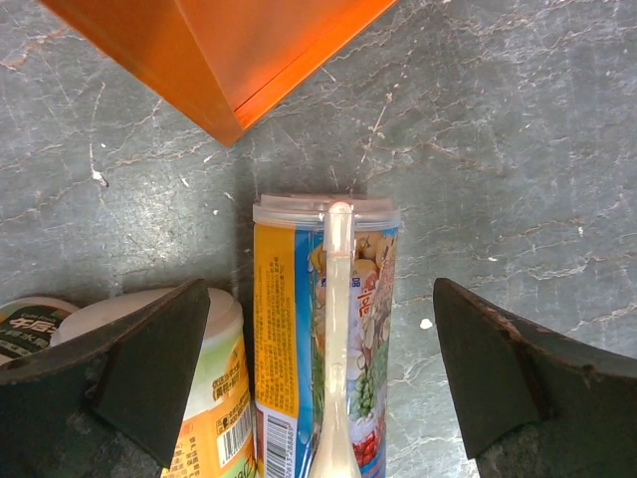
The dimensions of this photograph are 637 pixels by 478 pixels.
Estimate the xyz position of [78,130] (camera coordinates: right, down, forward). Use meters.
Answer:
(-0.120, -0.052, 0.187)

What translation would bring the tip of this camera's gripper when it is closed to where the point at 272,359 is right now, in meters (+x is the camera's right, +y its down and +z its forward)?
(-0.020, 0.033, 0.016)

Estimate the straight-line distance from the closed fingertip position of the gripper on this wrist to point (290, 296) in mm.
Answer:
12

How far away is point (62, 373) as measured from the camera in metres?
0.069

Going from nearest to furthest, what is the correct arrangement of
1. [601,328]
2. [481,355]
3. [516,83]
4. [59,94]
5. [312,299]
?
[481,355], [312,299], [59,94], [516,83], [601,328]

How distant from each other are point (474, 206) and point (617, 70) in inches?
4.54

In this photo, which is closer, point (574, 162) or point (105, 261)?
point (105, 261)

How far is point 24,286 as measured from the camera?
194 mm

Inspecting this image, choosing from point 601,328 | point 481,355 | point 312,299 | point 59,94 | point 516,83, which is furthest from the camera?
point 601,328

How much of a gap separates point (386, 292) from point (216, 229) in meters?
0.094

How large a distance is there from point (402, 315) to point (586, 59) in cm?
18.0

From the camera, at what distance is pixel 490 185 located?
0.727 ft

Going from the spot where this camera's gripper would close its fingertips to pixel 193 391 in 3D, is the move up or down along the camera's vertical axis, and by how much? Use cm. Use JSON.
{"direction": "down", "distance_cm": 3.7}

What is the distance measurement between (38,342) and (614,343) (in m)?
0.320

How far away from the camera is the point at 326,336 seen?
0.480 feet

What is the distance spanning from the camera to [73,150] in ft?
0.618

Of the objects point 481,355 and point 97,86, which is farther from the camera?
point 97,86

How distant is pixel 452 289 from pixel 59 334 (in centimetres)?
15.1

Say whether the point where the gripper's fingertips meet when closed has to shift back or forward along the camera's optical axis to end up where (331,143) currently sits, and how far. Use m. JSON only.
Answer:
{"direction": "forward", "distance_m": 0.057}

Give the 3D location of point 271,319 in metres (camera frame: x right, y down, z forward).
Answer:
(-0.022, 0.034, 0.162)

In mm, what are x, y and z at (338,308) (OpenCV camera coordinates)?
(5, 26, 145)

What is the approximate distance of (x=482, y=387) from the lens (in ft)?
0.338

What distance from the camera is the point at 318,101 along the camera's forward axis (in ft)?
0.661

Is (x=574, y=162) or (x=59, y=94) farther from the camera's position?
(x=574, y=162)

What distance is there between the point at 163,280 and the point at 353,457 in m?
0.127

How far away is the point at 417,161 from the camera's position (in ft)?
0.701

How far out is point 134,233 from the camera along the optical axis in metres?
0.198
